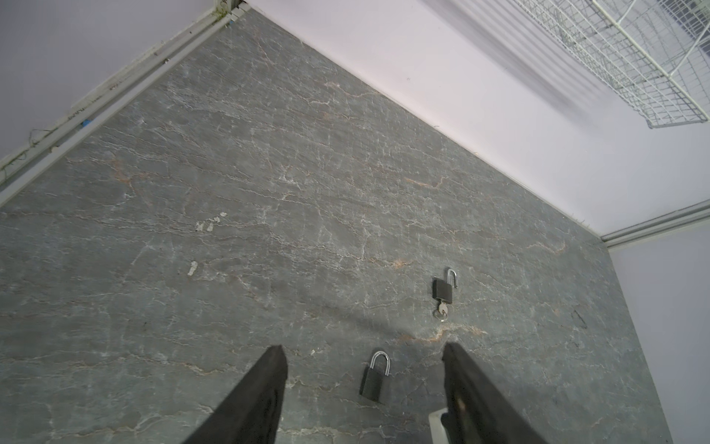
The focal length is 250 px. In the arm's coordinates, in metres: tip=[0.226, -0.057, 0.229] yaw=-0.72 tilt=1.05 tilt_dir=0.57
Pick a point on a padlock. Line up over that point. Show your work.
Padlock: pixel (373, 378)
Going straight down, the gripper lands at: (266, 368)
Gap right in the picture ≈ 0.123 m
Gap up in the picture ≈ -0.009 m
Picture right, in the arm's axes = (cos(yaw), sin(yaw)) = (cos(-0.72), sin(-0.72)) = (0.752, -0.659)
Picture up, in the arm's axes = (-sin(yaw), cos(yaw)) = (0.659, 0.752)
Move = gap right × picture right + gap up × picture up = 0.123 × (0.752, -0.659) + (-0.009) × (0.659, 0.752) = (0.087, -0.088) m
Goal = tip + move = (0.226, -0.057) + (0.087, -0.088) = (0.313, -0.145) m
Length of the move = √(0.087² + (-0.088)²) = 0.124 m
Lined up before the move (within 0.02 m)? 0.124 ≥ 0.02, so no
